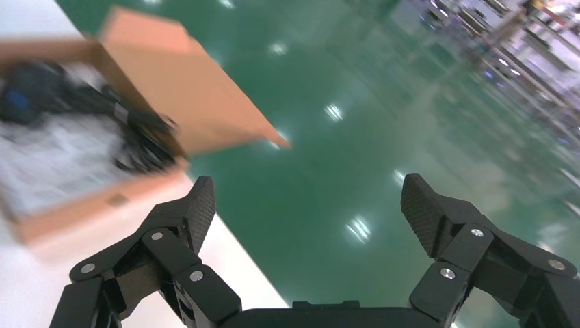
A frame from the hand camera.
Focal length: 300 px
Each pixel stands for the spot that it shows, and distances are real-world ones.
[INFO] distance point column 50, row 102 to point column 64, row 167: 9.2 centimeters
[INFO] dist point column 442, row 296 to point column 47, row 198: 37.5 centimeters
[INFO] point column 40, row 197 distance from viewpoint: 30.6 centimeters
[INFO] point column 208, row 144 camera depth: 40.9 centimeters
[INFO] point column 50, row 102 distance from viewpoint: 36.2 centimeters
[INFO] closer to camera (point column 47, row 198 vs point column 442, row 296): Point column 442, row 296
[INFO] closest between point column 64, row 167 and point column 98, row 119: Point column 64, row 167
